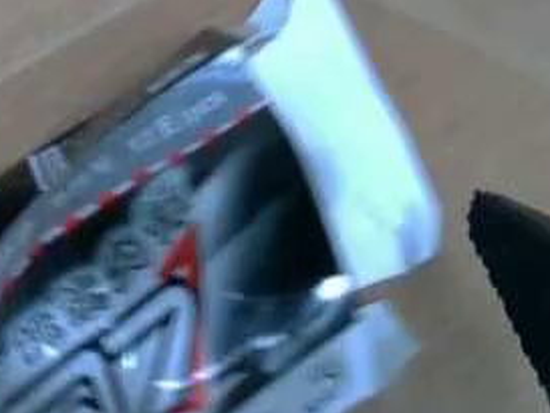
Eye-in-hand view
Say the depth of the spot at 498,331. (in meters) 0.201 meters
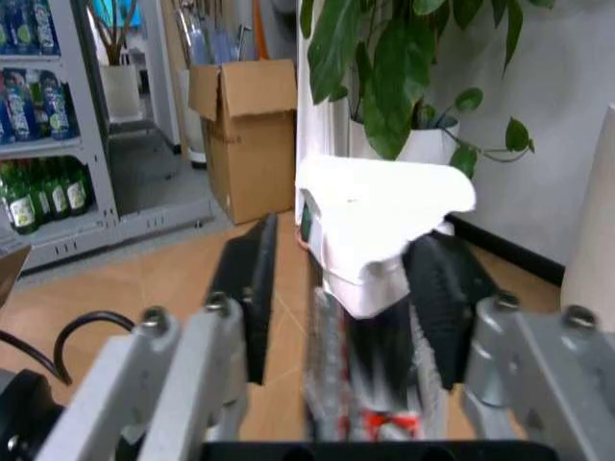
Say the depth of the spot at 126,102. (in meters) 3.203 meters
